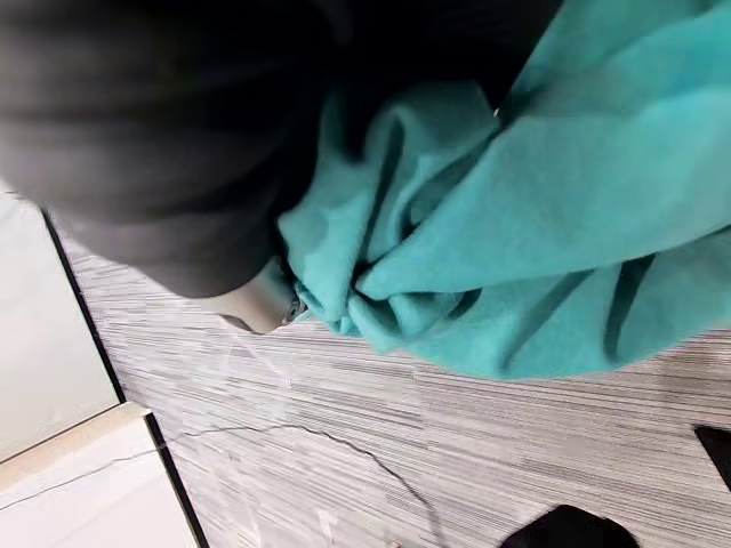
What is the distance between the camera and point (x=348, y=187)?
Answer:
Roughly 8.9 centimetres.
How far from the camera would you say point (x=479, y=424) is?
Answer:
Roughly 66.1 centimetres.
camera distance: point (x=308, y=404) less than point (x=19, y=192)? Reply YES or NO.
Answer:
NO.
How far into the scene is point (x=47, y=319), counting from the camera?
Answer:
Roughly 156.6 centimetres.
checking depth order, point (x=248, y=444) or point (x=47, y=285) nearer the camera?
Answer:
Point (x=248, y=444).
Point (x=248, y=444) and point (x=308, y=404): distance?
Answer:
Roughly 41.0 centimetres.
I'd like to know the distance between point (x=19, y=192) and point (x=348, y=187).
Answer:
Roughly 7.6 centimetres.
